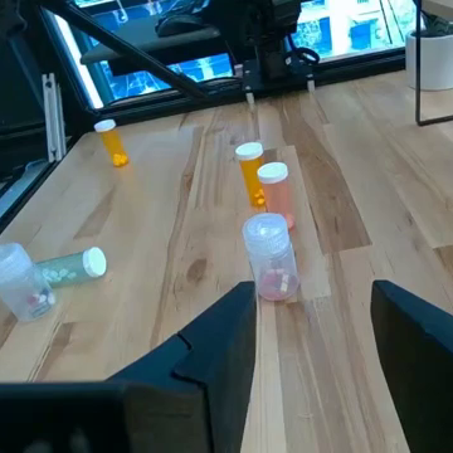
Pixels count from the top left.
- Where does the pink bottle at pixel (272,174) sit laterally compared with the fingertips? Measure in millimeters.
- 20 mm left, roughly.
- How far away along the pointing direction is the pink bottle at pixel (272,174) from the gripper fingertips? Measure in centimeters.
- About 24.4 cm, forward only.
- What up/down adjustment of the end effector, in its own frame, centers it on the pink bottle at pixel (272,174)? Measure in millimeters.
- The gripper should go 23 mm down.
